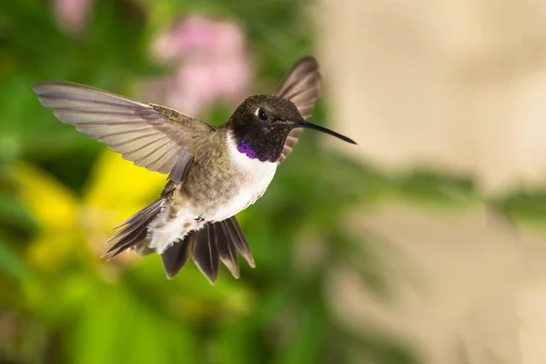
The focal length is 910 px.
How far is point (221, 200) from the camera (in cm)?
29.1
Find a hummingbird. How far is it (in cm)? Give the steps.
Pixel: (194, 163)
Endpoints: (44, 106), (352, 141)
Apparent size = sqrt((352 - 44)^2 + (141 - 106)^2) = 310 px
Physical size: about 10.5 cm
Distance = focal length * physical size / apparent size = 910 * 10.5 / 310 = 30.8 cm
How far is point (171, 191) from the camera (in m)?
0.31
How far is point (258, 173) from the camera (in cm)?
28.3
